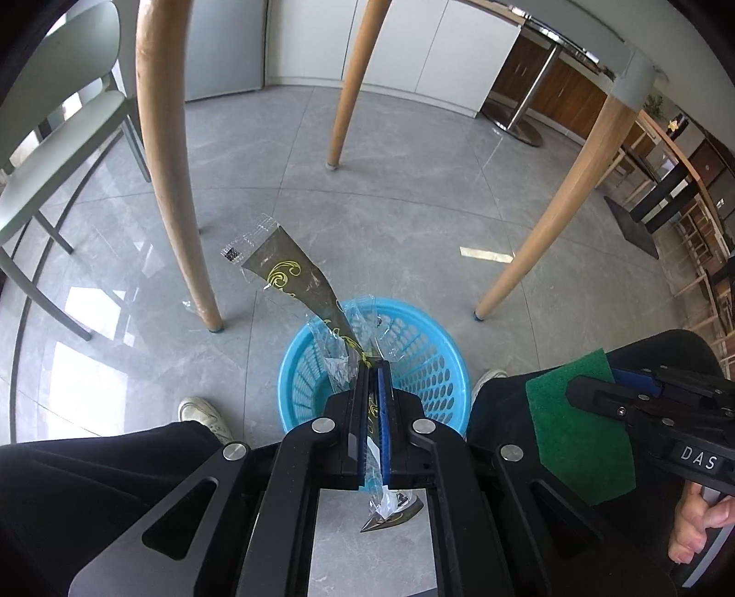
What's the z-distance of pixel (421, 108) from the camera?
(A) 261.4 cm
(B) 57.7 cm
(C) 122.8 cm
C
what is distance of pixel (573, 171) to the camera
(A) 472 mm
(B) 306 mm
B
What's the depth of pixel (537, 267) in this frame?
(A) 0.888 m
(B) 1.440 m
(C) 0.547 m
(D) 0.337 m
A
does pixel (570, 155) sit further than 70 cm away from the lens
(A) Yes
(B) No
A
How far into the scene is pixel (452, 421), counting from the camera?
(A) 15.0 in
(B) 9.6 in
A
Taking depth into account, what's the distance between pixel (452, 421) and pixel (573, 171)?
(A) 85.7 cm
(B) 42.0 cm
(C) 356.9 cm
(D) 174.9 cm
B
